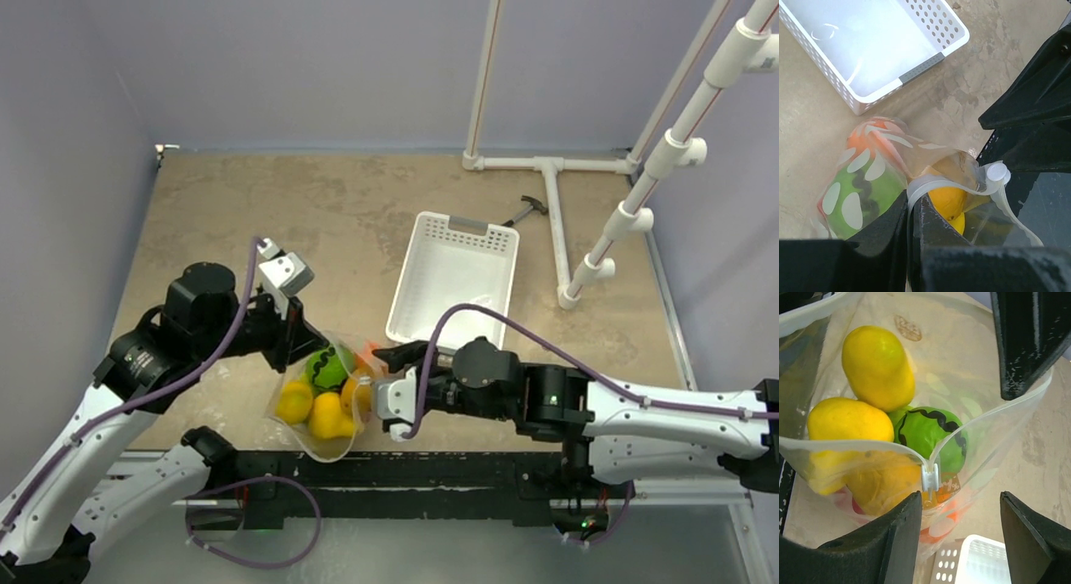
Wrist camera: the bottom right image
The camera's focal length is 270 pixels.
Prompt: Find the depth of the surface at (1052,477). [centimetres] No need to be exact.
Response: 57 cm

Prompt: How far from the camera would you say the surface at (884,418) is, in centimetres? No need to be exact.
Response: 23 cm

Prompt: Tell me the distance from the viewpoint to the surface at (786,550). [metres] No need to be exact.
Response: 0.04 m

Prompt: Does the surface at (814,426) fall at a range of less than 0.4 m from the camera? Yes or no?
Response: yes

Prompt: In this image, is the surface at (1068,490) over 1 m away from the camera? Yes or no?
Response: no

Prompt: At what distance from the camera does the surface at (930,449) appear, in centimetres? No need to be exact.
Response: 24 cm

